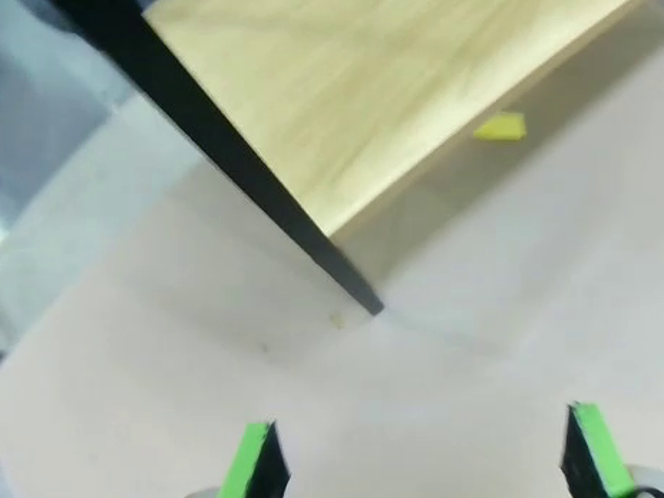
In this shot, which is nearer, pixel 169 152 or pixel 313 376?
pixel 313 376

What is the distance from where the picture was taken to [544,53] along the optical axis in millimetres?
215

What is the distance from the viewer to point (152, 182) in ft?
5.039

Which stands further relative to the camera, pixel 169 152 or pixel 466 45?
pixel 169 152

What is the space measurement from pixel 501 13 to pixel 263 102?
0.124 m

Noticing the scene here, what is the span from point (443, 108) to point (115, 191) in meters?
1.551

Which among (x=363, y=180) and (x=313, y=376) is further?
(x=313, y=376)

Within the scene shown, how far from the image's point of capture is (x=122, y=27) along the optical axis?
84 mm

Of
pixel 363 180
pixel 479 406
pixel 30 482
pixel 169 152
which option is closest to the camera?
pixel 363 180

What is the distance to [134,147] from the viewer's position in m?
1.594

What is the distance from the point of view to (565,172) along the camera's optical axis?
363mm

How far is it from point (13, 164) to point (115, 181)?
1.988ft

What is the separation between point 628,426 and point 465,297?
151 mm

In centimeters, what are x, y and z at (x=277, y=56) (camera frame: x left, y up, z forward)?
(2.9, 9.7, 25.1)

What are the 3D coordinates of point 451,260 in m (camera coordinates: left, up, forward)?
(-0.085, -0.008, 0.368)

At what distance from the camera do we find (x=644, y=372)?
31.2 centimetres

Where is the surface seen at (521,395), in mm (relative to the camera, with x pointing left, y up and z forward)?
(-129, -100, 331)

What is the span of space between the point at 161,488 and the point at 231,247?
0.672 ft

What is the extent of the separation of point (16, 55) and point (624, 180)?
2.484 m

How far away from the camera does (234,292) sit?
15.86 inches

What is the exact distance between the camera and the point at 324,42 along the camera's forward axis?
0.246 metres

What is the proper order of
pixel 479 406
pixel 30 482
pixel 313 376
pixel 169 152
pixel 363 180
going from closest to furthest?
pixel 363 180 → pixel 479 406 → pixel 313 376 → pixel 30 482 → pixel 169 152

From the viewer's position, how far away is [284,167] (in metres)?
0.233
